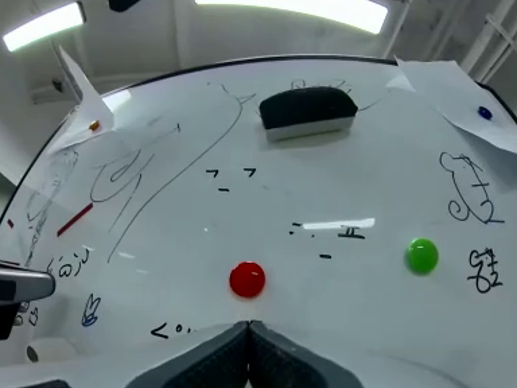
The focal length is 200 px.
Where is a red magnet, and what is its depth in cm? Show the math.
Position in the image: (248, 276)
Endpoints: (229, 279), (264, 279)
Apparent size = 264 - 229 = 35 px
Physical size ≈ 3.0 cm
Distance = focal length * physical size / apparent size = 200 * 3.0 / 35 = 17.1 cm
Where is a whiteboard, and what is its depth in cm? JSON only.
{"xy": [140, 217], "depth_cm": 22.3}
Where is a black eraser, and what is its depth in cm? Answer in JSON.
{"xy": [314, 109], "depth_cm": 21.6}
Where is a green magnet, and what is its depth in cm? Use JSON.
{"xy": [422, 255], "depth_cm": 14.4}
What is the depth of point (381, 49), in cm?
121.0
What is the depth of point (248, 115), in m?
0.279
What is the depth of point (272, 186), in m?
0.210
